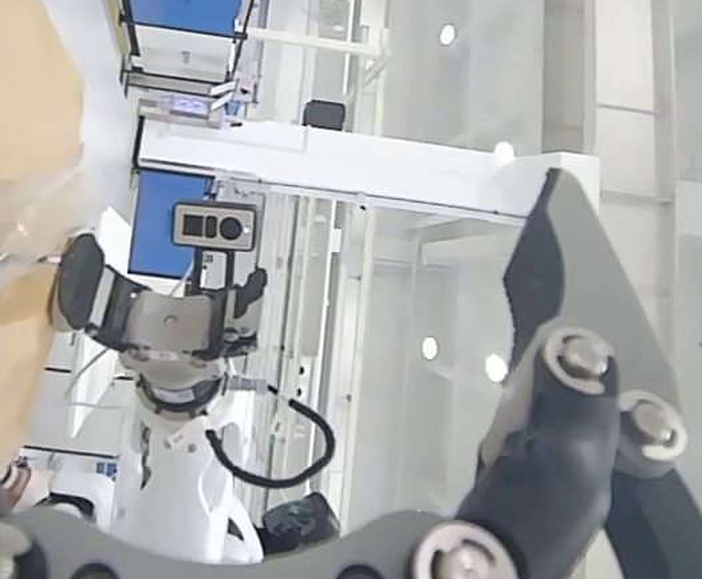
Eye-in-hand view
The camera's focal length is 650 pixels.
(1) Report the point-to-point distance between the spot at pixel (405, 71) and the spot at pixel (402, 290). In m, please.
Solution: 2.45 metres
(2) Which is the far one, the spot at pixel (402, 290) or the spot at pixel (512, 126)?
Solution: The spot at pixel (402, 290)
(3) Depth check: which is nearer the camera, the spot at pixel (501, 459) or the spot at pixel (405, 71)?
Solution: The spot at pixel (501, 459)
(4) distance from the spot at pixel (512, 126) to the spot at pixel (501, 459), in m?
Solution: 6.64 metres
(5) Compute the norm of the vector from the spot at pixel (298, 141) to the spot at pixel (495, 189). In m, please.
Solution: 1.85 metres
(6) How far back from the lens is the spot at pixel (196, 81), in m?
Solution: 5.70 metres
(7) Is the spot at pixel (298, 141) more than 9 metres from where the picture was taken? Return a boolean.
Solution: False
